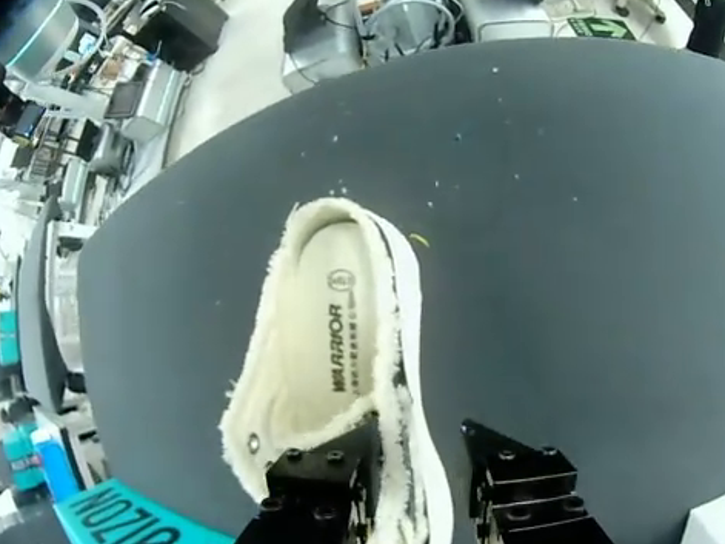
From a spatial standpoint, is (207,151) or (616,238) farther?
(207,151)

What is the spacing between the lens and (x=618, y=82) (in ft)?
0.496

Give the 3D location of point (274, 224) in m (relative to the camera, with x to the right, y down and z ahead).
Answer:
(-0.066, -0.036, 0.237)

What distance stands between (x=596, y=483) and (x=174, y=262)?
39.4 centimetres

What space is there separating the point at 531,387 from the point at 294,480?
0.487 ft

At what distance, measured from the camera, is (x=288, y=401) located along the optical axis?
14.1cm

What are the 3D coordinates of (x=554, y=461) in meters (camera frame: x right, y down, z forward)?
(0.051, 0.052, 0.066)

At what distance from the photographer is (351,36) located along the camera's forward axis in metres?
0.780

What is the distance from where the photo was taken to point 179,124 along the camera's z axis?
1511 mm

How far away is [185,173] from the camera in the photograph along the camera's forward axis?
11.62 inches

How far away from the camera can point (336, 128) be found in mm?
226

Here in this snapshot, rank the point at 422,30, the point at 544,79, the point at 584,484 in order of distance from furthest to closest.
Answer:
the point at 422,30, the point at 544,79, the point at 584,484

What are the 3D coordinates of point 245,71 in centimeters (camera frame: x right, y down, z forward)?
(-63.5, -101.9, 135.5)

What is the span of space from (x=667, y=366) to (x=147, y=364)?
469mm

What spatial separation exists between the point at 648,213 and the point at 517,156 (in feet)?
0.304

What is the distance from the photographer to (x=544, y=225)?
0.548 feet

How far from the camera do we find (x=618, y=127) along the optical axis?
0.151 metres

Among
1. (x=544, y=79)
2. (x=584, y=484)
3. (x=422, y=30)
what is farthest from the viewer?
(x=422, y=30)

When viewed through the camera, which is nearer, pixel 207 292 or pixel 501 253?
pixel 501 253

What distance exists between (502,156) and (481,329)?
4.24 inches

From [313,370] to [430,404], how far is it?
0.261 feet

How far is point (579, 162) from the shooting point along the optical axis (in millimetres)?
161

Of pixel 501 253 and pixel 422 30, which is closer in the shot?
pixel 501 253
